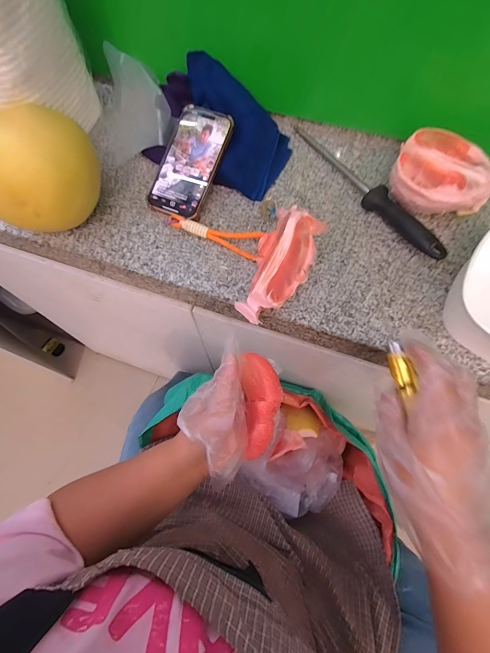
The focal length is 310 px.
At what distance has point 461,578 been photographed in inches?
8.09

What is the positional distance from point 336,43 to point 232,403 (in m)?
0.82

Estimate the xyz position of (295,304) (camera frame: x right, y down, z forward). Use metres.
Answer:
(0.060, -0.026, 0.367)

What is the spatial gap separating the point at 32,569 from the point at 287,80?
0.91 metres

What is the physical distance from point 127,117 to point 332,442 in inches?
25.62

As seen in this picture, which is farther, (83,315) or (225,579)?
(83,315)

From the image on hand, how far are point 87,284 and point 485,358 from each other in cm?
101.6

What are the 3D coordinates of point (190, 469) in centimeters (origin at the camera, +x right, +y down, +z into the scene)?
(-5.3, 13.9, 30.2)

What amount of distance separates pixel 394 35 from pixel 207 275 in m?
0.74

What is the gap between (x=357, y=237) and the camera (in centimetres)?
40.1

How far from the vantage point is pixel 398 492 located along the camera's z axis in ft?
0.78

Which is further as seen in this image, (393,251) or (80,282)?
(80,282)

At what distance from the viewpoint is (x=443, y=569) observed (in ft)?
0.70

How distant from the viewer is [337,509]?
54.2cm

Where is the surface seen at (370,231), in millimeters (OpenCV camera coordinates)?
(163, -124, 405)

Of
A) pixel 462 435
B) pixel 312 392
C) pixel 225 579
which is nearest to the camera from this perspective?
pixel 462 435

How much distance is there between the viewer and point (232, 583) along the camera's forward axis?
0.936 feet

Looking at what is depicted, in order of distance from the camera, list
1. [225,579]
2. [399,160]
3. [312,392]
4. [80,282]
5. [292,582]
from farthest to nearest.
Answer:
[80,282] → [312,392] → [292,582] → [399,160] → [225,579]

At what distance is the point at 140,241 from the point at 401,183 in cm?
33.0

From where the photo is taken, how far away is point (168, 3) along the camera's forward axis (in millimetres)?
529

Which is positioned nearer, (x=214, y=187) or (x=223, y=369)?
(x=223, y=369)

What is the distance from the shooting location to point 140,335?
3.956 feet

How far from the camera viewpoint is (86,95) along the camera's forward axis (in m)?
0.43
